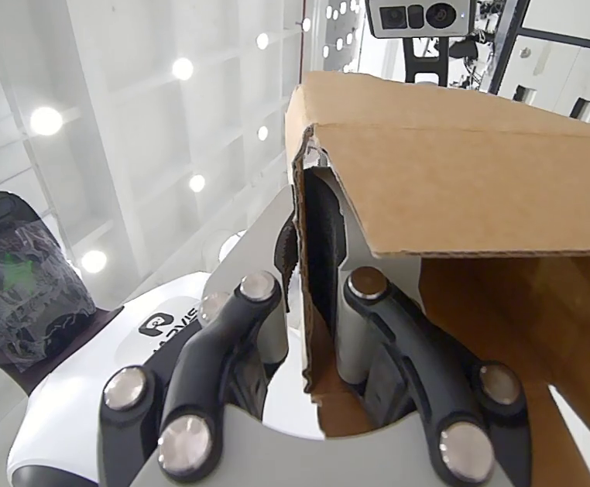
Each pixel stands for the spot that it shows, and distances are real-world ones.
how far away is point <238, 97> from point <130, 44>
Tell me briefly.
~1.70 meters
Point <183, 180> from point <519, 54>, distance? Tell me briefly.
About 4.61 meters, straight-line.
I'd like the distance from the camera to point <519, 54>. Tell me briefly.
Roughly 0.71 meters.
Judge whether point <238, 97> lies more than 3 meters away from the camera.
yes
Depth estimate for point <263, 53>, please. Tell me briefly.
Depth: 5.54 meters.
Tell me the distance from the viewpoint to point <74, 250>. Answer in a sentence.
It's 4.21 meters away.
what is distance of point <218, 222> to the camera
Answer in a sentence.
It's about 5.60 meters away.
